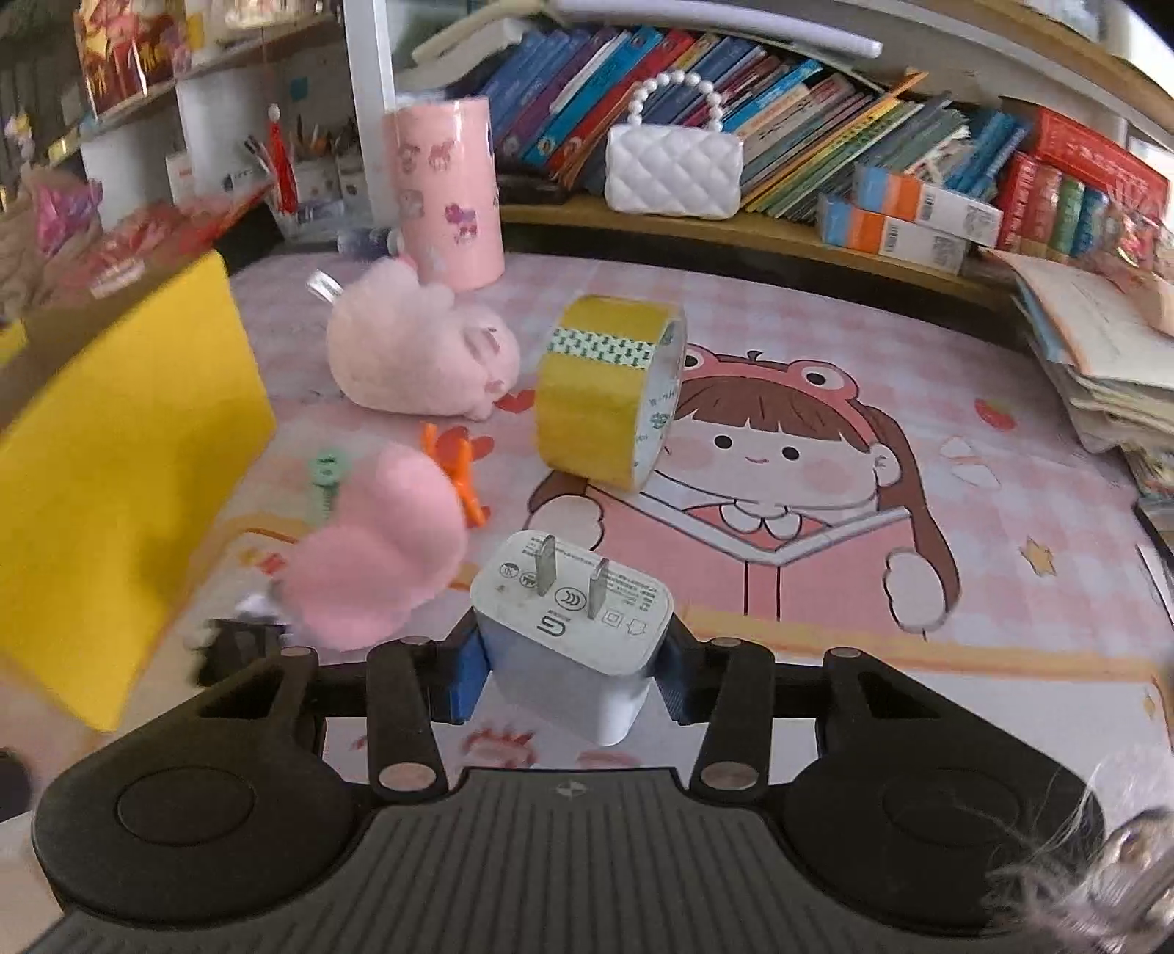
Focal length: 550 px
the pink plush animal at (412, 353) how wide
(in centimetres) Maybe 7.8 cm.
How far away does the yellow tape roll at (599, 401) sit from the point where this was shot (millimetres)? 212 mm.
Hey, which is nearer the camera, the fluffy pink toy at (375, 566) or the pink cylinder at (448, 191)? That's the fluffy pink toy.
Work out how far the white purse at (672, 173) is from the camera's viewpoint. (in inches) 17.0 in or so.
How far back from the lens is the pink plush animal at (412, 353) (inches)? Somewhere near 10.6 in.
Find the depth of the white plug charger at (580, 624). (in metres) 0.108 m from the camera.
